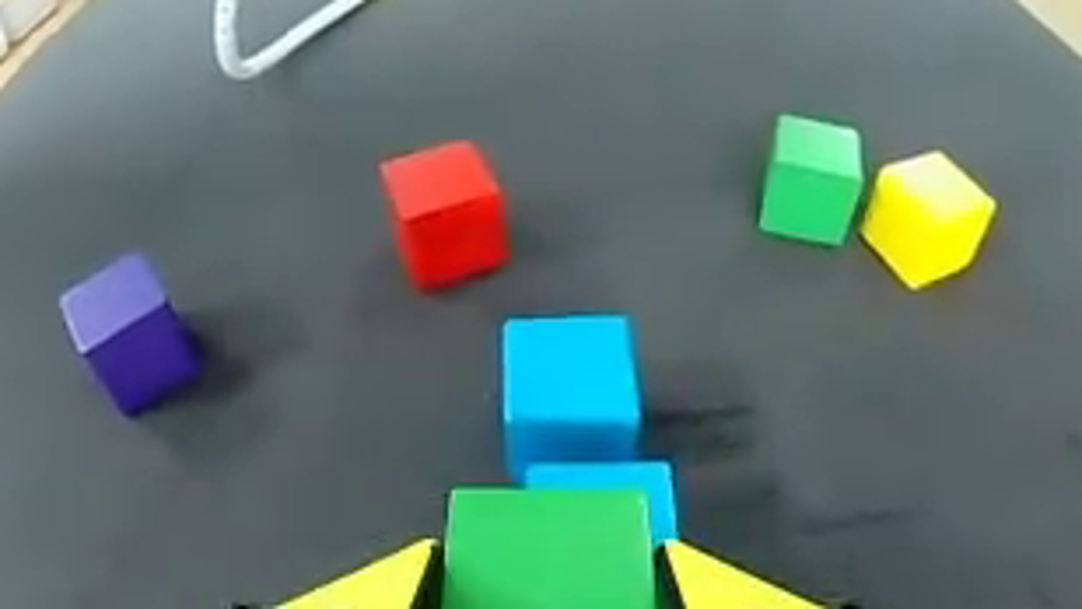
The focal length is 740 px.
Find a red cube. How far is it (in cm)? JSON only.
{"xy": [449, 204], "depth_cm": 21.3}
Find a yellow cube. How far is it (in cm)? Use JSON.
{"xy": [929, 218], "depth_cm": 21.4}
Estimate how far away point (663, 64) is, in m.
0.332
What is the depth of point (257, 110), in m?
0.308
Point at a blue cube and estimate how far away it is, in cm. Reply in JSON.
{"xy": [565, 369], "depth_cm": 16.7}
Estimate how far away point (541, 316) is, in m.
0.220
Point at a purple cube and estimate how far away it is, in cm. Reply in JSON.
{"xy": [120, 316], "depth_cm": 17.7}
